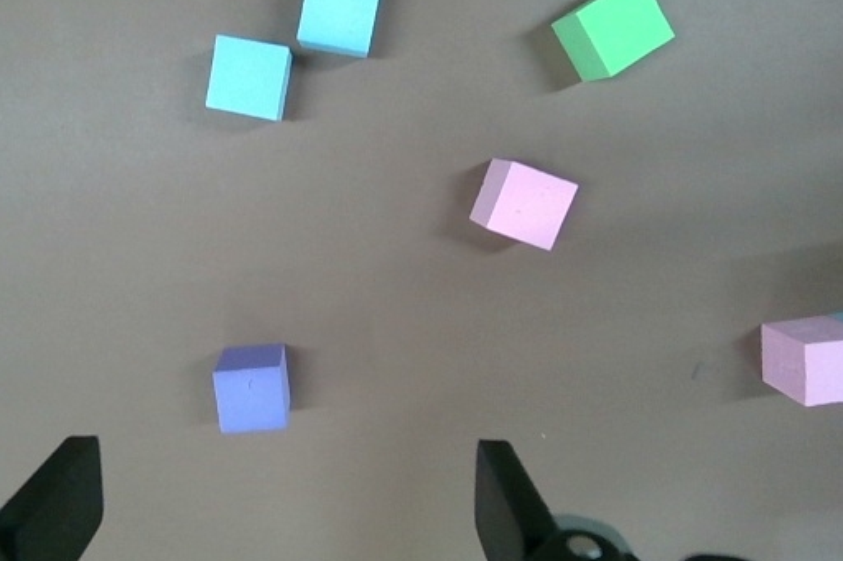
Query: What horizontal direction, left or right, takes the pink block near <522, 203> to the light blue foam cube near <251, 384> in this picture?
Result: left
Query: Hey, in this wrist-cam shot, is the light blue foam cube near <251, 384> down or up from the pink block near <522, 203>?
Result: down
